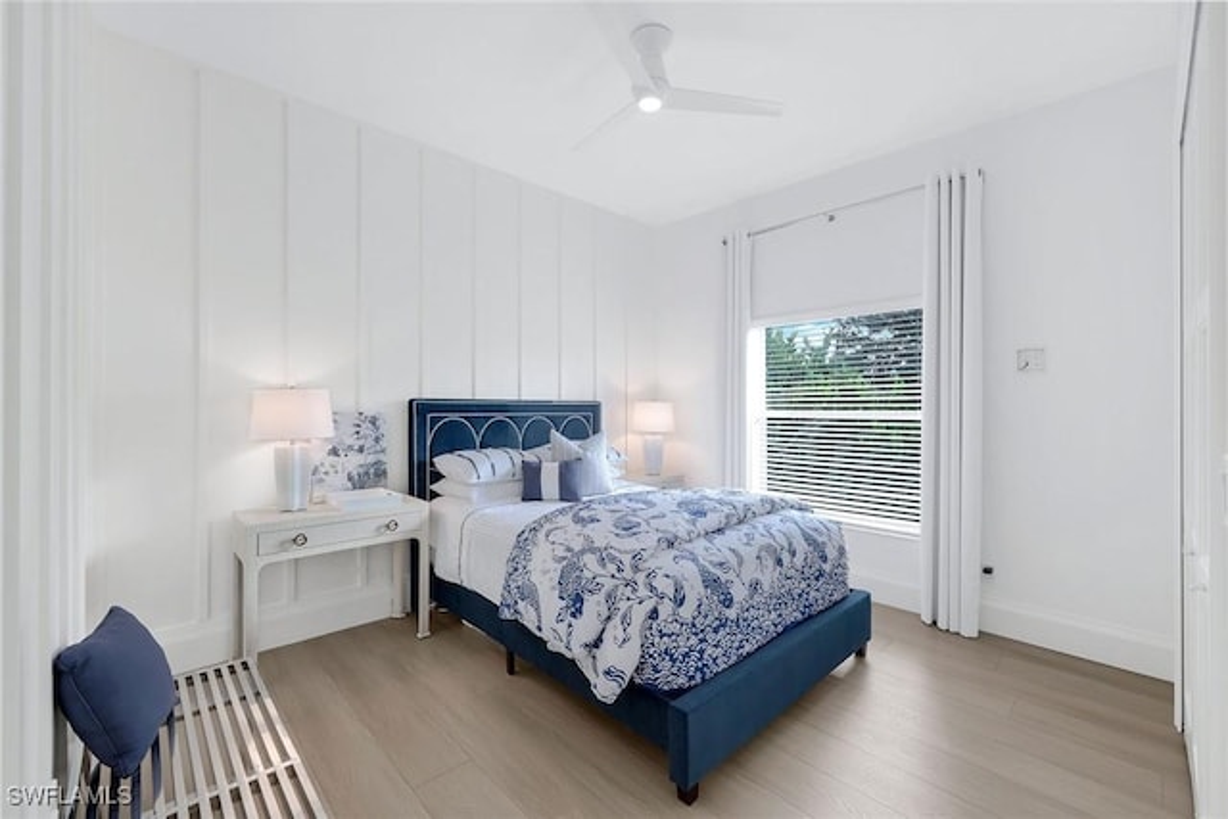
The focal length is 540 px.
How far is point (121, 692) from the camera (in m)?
1.25
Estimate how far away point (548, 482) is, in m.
3.17
